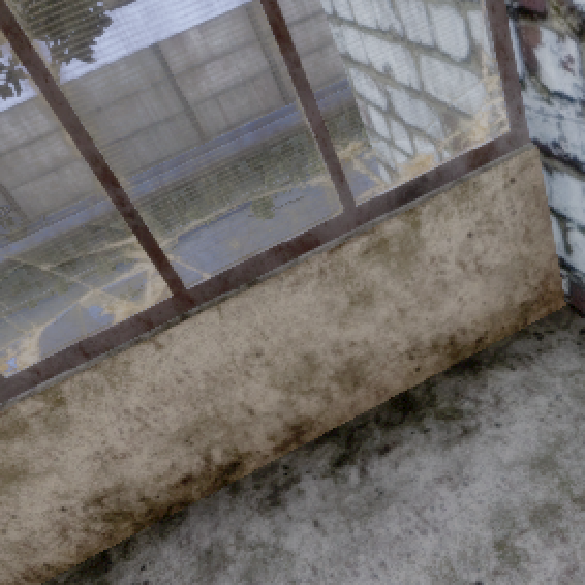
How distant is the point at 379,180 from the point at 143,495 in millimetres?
15150

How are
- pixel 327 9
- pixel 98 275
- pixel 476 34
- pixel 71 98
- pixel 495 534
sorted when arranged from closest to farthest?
1. pixel 495 534
2. pixel 476 34
3. pixel 327 9
4. pixel 98 275
5. pixel 71 98

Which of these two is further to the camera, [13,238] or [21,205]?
[21,205]

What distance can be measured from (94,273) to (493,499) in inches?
719

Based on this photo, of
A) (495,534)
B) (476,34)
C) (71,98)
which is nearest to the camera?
(495,534)

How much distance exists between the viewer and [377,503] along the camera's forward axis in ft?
8.24

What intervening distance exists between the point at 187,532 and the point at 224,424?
19.4 inches

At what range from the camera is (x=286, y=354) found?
2.78 meters

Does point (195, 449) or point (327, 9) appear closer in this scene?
point (195, 449)

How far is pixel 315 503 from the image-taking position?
8.72 ft

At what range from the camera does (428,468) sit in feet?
8.36

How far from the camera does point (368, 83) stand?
465 centimetres

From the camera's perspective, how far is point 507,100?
260 cm

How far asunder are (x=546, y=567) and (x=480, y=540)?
26 cm

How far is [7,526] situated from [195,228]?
16894mm

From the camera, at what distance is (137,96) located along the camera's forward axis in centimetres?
2170

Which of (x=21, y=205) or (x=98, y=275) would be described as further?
(x=21, y=205)

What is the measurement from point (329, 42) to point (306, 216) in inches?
300

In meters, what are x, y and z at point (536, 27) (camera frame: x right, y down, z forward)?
(0.85, -0.89, 2.33)

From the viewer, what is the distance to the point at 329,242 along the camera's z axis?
2.68 metres

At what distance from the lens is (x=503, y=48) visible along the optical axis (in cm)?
252

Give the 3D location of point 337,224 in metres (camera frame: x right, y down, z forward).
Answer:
(0.19, -0.25, 2.65)

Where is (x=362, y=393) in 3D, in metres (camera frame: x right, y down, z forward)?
(0.33, 0.46, 2.96)
